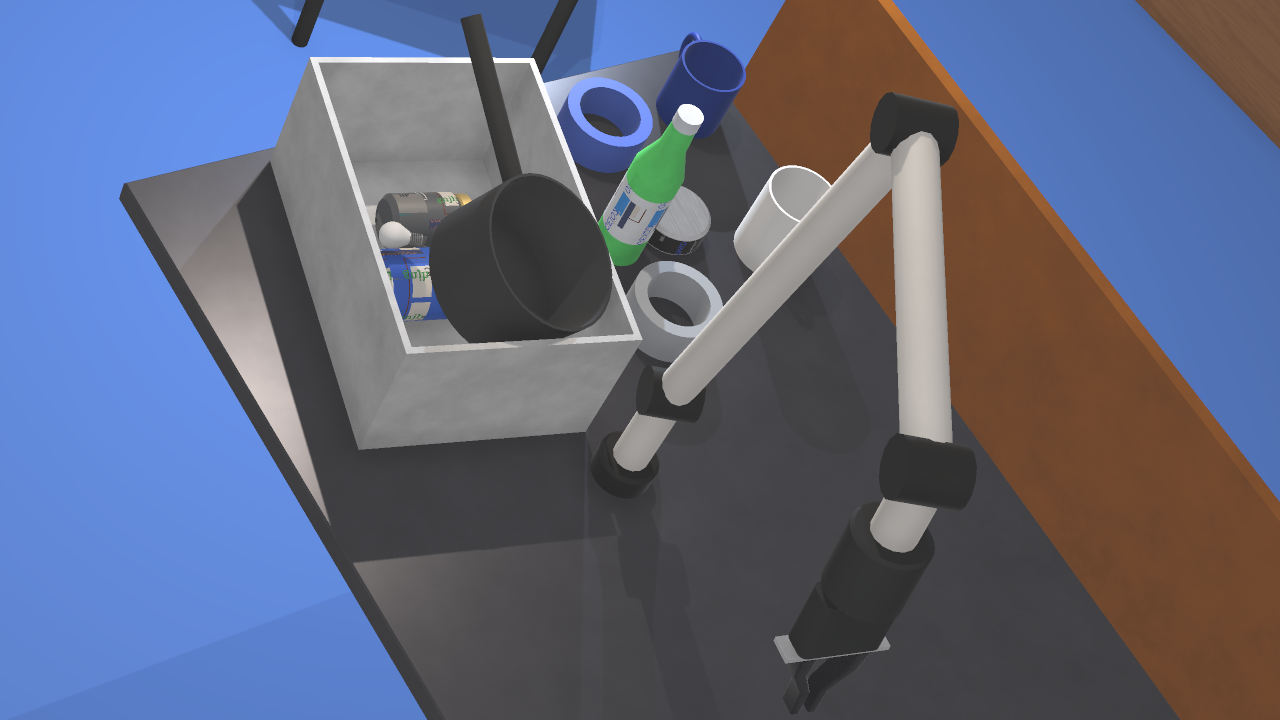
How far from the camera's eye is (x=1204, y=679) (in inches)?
109.14

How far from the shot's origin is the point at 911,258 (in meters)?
1.882

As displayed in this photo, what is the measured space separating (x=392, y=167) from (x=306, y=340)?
27.7 cm

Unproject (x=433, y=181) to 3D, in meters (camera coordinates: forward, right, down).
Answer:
(2.672, -0.232, -0.201)

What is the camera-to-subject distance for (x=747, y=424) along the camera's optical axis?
2636mm

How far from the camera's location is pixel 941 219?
6.282 ft

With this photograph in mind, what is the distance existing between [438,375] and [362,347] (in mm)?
97

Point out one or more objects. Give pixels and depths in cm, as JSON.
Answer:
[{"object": "bottle", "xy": [648, 188], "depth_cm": 260.4}, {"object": "can", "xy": [682, 224], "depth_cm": 273.1}]

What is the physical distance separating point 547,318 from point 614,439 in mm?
146

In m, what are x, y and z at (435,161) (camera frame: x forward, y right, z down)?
(2.691, -0.232, -0.225)

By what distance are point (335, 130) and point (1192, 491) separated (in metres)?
1.055

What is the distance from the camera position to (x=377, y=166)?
8.709 feet

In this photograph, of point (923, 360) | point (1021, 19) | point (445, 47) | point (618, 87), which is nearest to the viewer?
point (923, 360)

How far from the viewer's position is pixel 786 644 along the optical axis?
6.280ft

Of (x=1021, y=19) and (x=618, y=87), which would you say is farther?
(x=1021, y=19)

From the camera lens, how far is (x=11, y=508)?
10.619 feet

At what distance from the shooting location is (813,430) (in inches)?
105.00

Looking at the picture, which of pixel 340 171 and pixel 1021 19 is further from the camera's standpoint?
pixel 1021 19
